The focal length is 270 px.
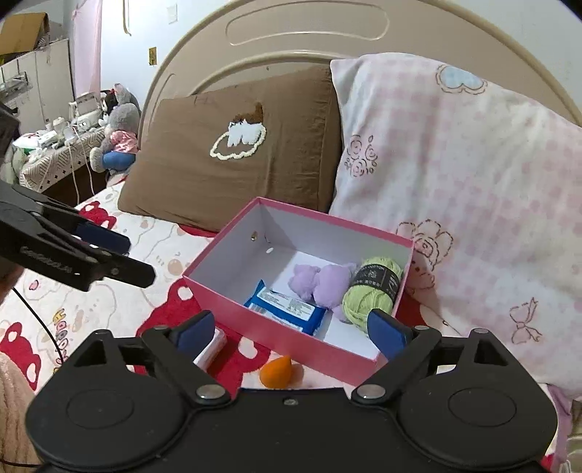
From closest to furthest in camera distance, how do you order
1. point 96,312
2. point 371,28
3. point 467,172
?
point 467,172 < point 371,28 < point 96,312

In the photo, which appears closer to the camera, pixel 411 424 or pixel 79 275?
pixel 411 424

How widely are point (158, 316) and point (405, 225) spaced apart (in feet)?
1.471

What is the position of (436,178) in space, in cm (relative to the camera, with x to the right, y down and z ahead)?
(21.0, -10.7, 34.0)

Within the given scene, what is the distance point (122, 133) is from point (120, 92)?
25.6 centimetres

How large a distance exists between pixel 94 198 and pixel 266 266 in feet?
2.412

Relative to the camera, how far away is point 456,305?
0.362m

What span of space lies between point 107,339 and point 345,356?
25.7 cm

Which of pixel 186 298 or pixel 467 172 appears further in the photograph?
pixel 186 298

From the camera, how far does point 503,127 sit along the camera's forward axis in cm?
24.8

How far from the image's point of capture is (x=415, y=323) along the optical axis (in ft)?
1.298

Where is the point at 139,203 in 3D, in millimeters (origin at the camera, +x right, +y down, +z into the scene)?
(-413, -135, 658)

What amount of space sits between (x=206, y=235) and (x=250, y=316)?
1.013ft

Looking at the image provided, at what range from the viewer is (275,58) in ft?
1.580

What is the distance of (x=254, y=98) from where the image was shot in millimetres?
492

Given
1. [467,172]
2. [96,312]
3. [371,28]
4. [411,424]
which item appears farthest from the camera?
[96,312]

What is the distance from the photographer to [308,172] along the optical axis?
46.5 centimetres

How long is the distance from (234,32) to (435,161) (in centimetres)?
56.1

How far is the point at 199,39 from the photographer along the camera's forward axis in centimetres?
55.8

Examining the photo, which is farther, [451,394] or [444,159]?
[444,159]

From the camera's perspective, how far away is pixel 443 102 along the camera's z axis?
0.944 feet

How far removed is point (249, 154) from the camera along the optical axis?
494 mm

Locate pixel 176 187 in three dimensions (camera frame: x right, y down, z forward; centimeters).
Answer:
(-27.1, -15.7, 59.6)
